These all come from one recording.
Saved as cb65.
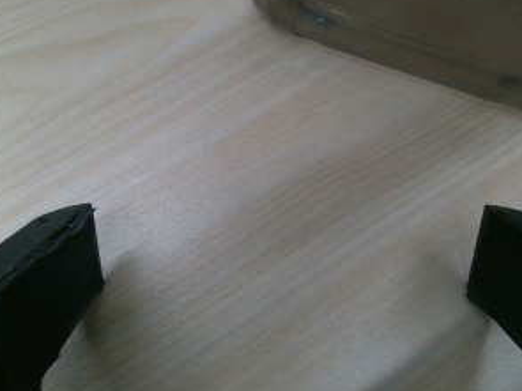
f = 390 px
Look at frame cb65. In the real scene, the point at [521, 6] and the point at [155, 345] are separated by 17.2 centimetres, point to point.
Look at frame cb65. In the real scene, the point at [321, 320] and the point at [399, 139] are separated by 6.1 centimetres, point to point.
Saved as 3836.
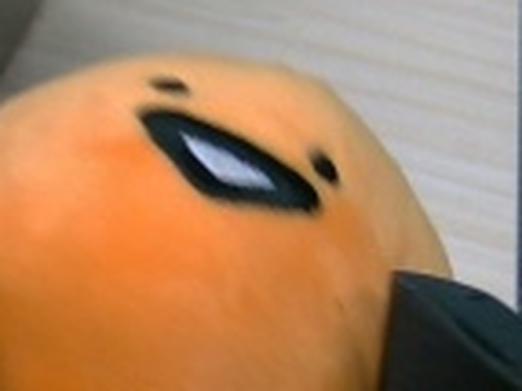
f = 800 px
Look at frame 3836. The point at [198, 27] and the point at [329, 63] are 4.9 centimetres apart.
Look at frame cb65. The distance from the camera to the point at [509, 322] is 7.7 centimetres.
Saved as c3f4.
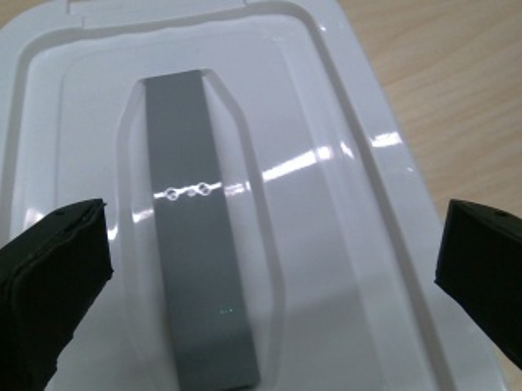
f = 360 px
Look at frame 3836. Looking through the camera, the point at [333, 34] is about 31.4 centimetres away.
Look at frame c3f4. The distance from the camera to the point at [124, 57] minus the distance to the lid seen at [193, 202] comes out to 4.0 centimetres.
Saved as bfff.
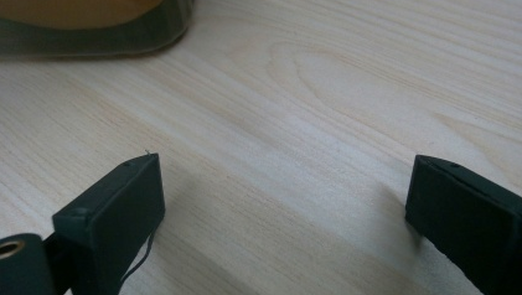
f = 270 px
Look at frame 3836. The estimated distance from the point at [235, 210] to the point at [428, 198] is 18.4 centimetres.
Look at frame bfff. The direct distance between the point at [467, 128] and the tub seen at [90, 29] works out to 17.0 centimetres.
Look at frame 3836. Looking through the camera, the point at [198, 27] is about 30.2 centimetres away.
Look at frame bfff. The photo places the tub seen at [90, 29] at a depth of 11.9 centimetres.
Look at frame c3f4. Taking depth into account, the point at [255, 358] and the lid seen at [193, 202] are 5.4 centimetres apart.
